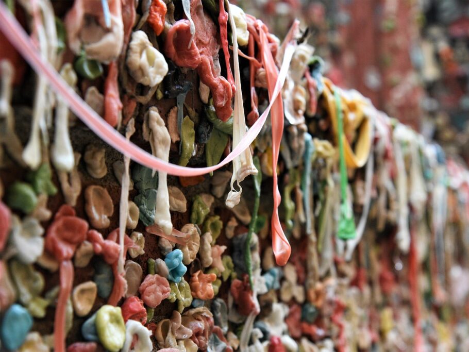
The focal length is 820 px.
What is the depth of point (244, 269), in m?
0.601
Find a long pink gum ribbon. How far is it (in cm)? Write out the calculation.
Position in the image: (277, 137)
Endpoints: (262, 26), (281, 264)
Span in pixels = √((281 - 262)² + (264 - 26)²) = 239 px
Actual span ≈ 16.9 cm
Distance = focal length × actual span / span in pixels = 820 × 16.9 / 239 = 58.0 cm
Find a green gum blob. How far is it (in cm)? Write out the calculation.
Position in the image: (187, 140)
Endpoints: (184, 166), (188, 116)
Span in pixels = √((188 - 184)² + (166 - 116)²) = 50 px
Actual span ≈ 3.2 cm
Distance = focal length × actual span / span in pixels = 820 × 3.2 / 50 = 52.5 cm
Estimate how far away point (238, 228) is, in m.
0.608
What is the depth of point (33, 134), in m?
0.431
